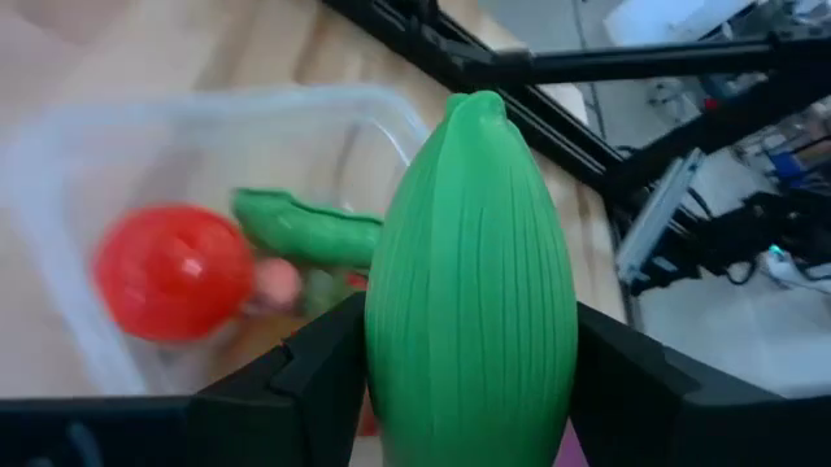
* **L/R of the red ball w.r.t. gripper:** Left
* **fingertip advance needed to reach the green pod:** 108 mm
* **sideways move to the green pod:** 69 mm left
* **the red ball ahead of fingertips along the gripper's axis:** 51 mm
